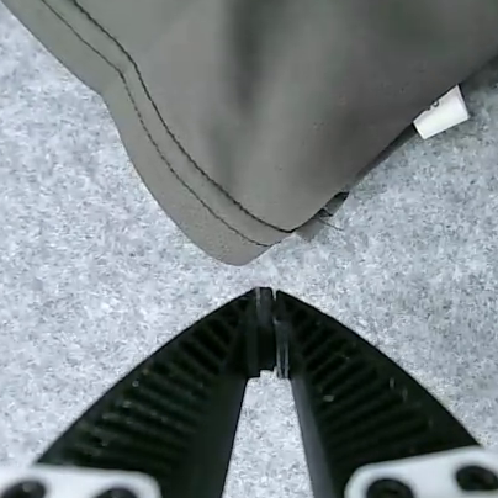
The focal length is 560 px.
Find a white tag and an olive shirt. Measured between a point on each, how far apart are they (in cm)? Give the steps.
White tag: at (443, 112), depth ≈ 15.7 cm
Olive shirt: at (284, 61), depth ≈ 15.8 cm
Gap in the image plane ≈ 4.7 cm
Depth gap = 15.8 − 15.7 = 0.1 cm
Total distance = √(gap in the image plane² + depth gap²) = √(4.7² + 0.1²) = 4.7 cm
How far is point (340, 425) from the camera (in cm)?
8.8
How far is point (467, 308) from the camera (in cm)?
18.1
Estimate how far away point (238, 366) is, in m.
0.112
